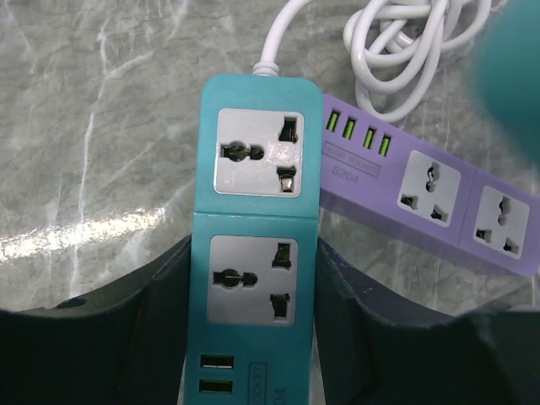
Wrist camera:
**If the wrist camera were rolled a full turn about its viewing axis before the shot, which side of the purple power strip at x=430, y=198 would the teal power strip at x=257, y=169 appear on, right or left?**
left

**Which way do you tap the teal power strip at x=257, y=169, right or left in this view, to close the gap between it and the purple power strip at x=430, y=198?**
right

